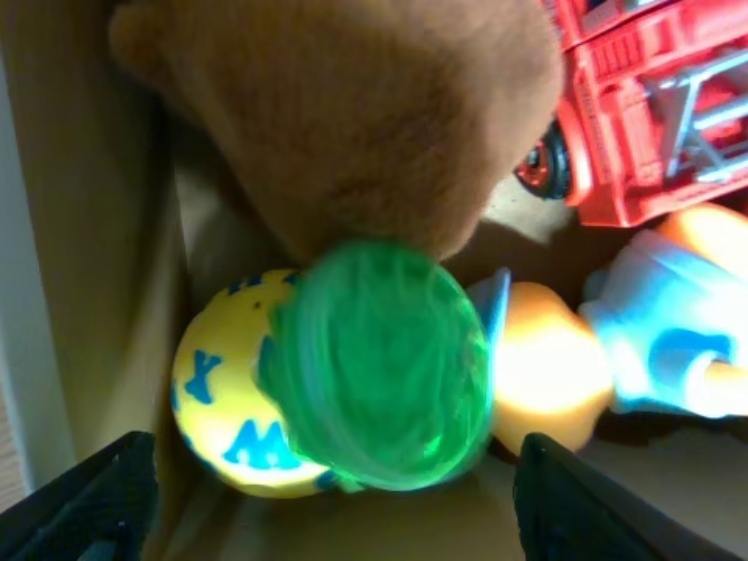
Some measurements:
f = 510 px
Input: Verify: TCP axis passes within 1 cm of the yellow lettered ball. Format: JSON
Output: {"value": false}
